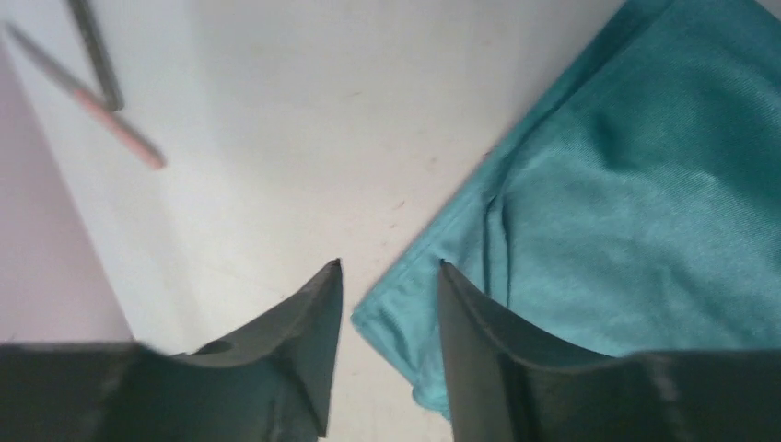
Give the horizontal offset in the image from the fingertips to the cloth at (609,226). Tell me briefly.
Answer:
Probably 8.8 centimeters to the right.
How far ahead, along the approach direction, is the cloth at (609,226) from the gripper fingers? Tell me briefly.
Answer:
1.7 centimeters.
